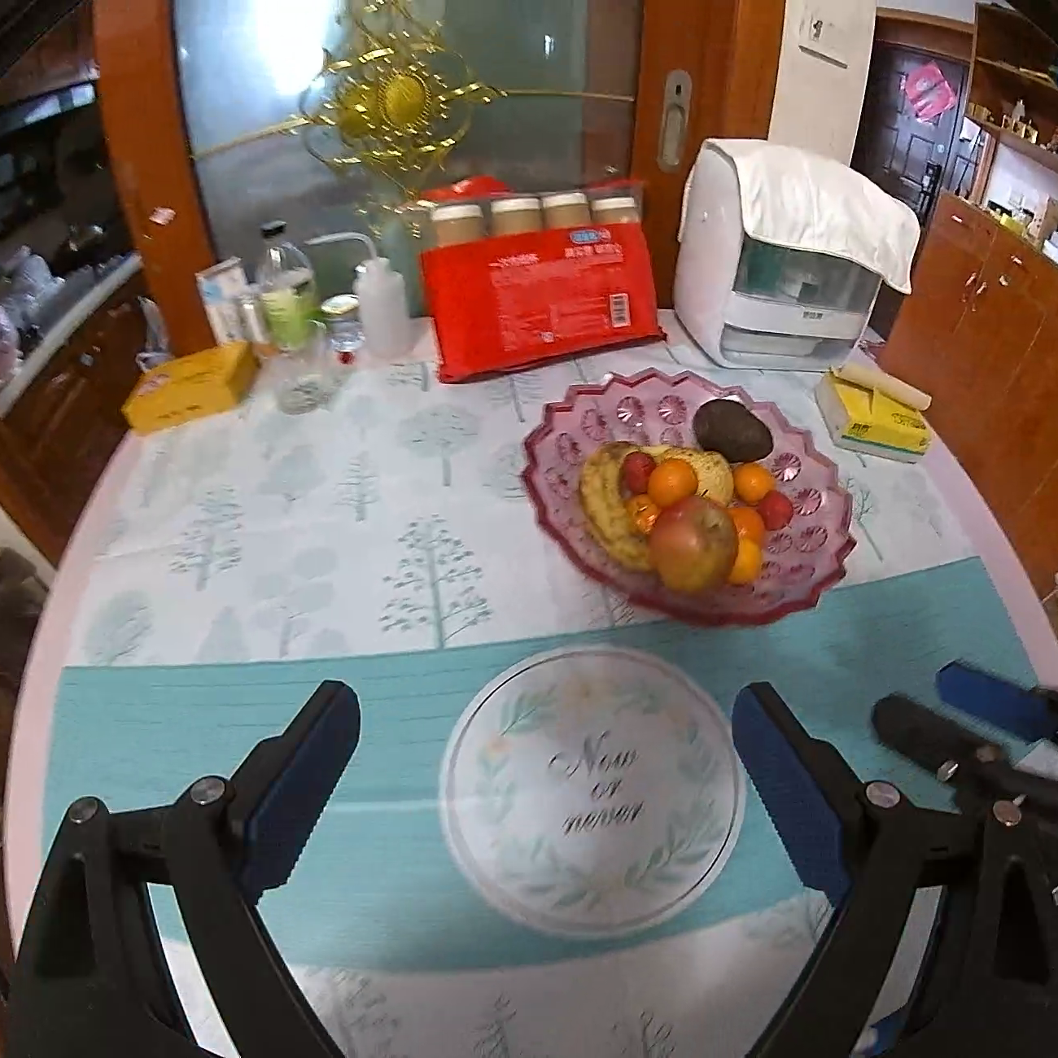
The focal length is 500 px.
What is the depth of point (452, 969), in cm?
22.4
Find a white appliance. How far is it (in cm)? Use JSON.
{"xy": [789, 244], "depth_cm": 41.1}
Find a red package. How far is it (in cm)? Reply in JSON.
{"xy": [509, 303], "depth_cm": 49.5}
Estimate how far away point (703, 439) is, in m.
0.416
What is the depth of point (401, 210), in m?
0.425
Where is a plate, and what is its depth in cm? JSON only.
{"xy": [644, 409], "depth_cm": 46.2}
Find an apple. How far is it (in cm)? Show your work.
Pixel: (694, 538)
Opposite edges: (684, 498), (702, 591)
Span in pixels = sqrt((702 - 684)^2 + (591 - 498)^2) = 95 px
Physical span ≈ 6.4 cm
Distance from the camera = focal length * physical span / span in pixels = 500 * 6.4 / 95 = 33.7 cm
